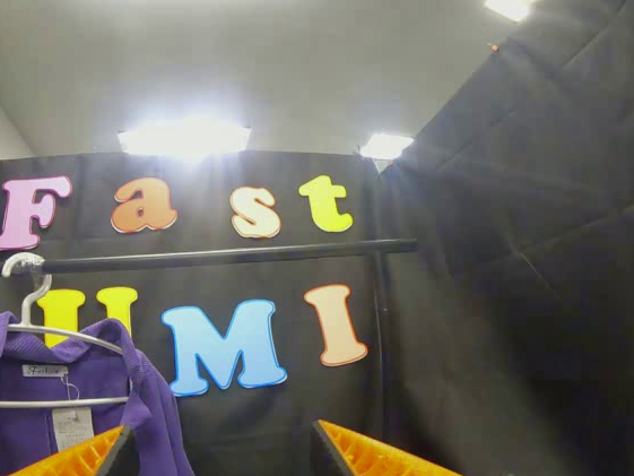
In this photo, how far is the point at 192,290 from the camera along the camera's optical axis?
1.09m

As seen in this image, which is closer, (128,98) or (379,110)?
(128,98)

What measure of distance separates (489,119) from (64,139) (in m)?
3.01

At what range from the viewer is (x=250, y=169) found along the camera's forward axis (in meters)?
1.40

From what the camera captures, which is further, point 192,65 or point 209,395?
point 192,65

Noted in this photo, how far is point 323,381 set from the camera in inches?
41.82

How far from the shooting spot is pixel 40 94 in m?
1.78

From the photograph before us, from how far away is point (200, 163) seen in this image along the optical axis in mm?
1326

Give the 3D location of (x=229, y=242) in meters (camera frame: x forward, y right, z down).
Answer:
(1.216, -0.297, 0.017)

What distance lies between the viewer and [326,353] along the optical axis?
1.11 metres

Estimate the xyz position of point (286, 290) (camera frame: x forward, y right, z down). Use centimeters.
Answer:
(119.2, -9.9, 19.6)

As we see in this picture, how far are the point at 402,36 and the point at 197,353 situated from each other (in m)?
2.50

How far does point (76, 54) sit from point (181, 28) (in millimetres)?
684

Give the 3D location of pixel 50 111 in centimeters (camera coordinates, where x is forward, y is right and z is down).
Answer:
(199.7, -188.3, -114.4)

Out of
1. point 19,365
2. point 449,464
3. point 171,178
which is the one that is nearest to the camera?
point 19,365

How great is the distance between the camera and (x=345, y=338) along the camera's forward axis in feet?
3.80

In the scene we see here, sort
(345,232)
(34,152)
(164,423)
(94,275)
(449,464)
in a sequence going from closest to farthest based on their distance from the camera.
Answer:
(164,423) → (449,464) → (94,275) → (345,232) → (34,152)

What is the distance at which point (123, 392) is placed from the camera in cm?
36.7

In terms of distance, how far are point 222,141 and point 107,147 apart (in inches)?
40.80

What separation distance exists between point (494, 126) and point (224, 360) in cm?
109.7

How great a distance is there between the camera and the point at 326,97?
2.75 metres

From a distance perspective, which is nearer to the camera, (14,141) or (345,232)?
(345,232)

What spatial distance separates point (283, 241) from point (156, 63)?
1.71 m
